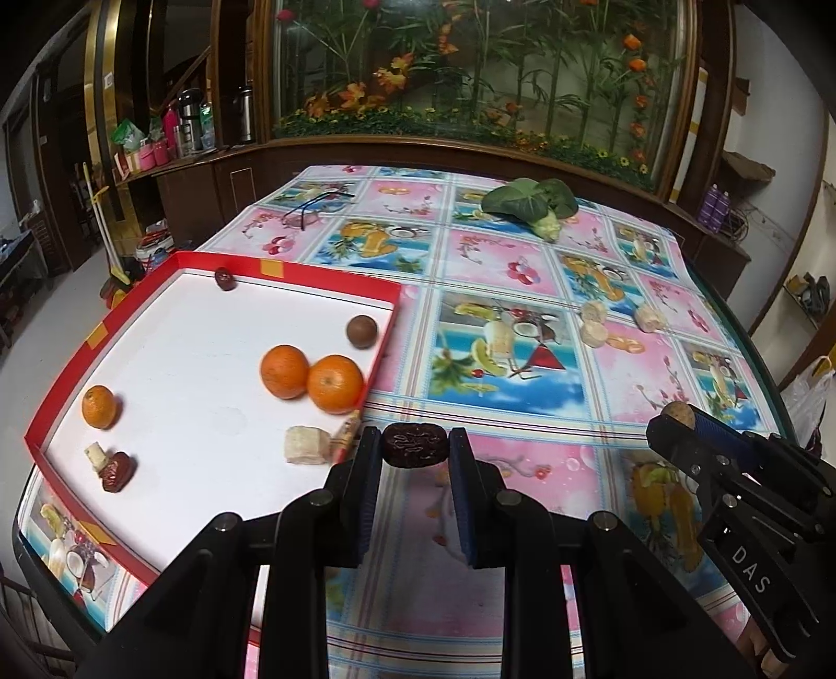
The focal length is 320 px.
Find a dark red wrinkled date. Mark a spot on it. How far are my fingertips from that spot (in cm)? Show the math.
Where the fingertips would meet: pixel (413, 437), depth: about 13.1 cm
Dark red wrinkled date: pixel (410, 444), depth: about 10.8 cm
Forward = object depth - fingertip depth = 10.8 - 13.1 = -2.3 cm
Right of the fingertips: about -0.1 cm
Down from the fingertips: about -0.4 cm
Total distance = sqrt(forward^2 + right^2 + down^2) = sqrt((-2.3)^2 + (-0.1)^2 + (-0.4)^2) = 2.3 cm
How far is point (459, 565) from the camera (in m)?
0.14
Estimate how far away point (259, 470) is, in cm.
16.1
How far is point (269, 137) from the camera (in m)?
1.08
